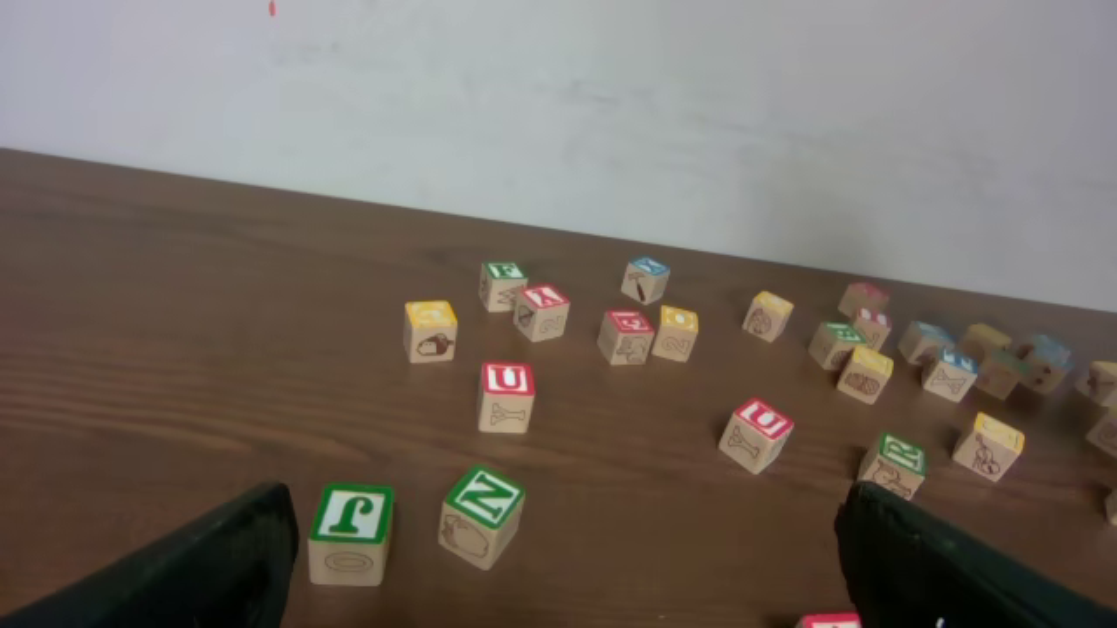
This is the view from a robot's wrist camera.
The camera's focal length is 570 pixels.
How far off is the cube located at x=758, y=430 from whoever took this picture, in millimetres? 344 millimetres, roughly.
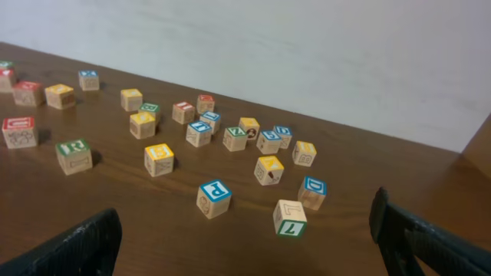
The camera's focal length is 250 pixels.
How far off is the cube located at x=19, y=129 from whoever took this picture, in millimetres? 314 millimetres, roughly.
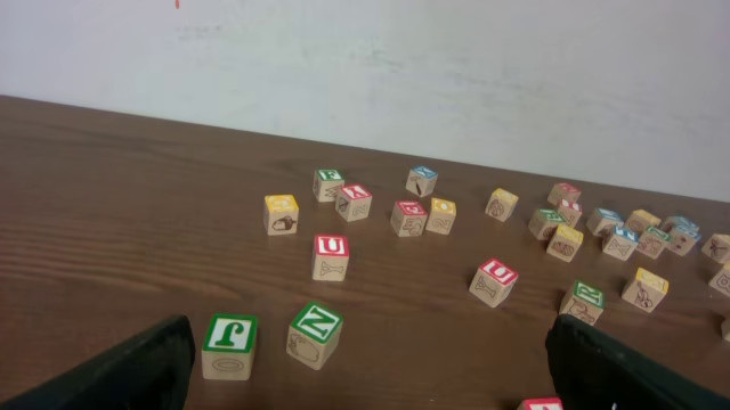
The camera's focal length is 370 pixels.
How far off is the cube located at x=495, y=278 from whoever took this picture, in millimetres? 345 millimetres, roughly.
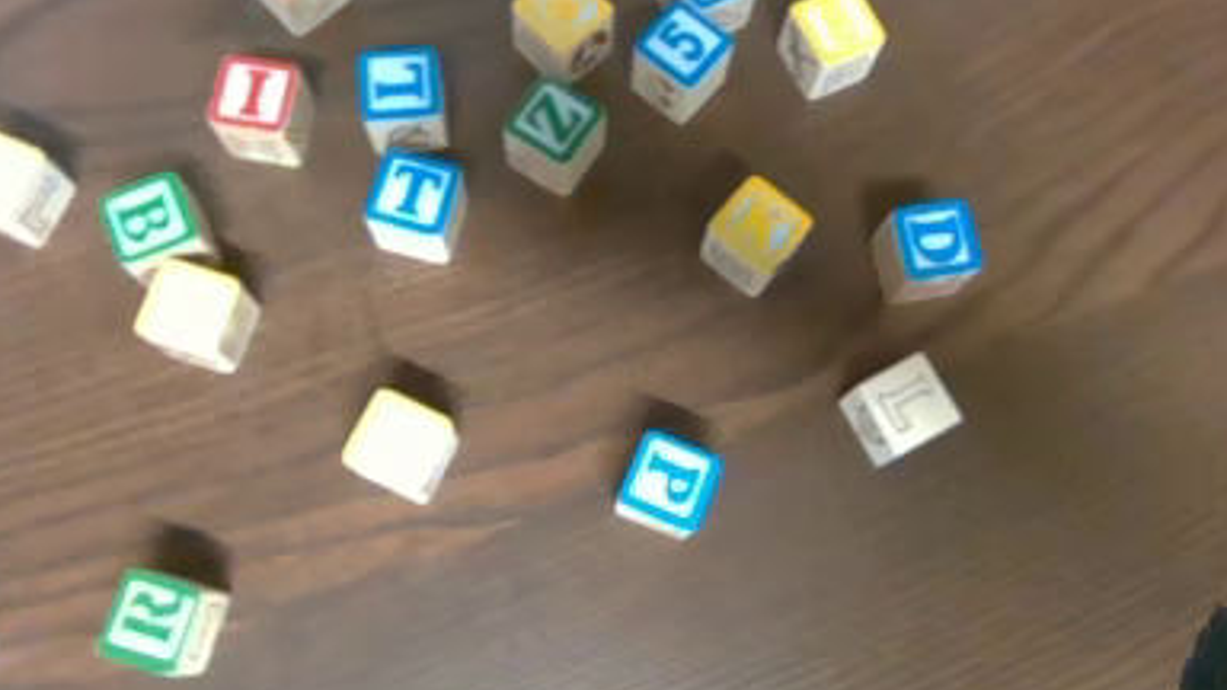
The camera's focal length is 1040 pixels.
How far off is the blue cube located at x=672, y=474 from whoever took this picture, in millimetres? 376 millimetres, roughly.
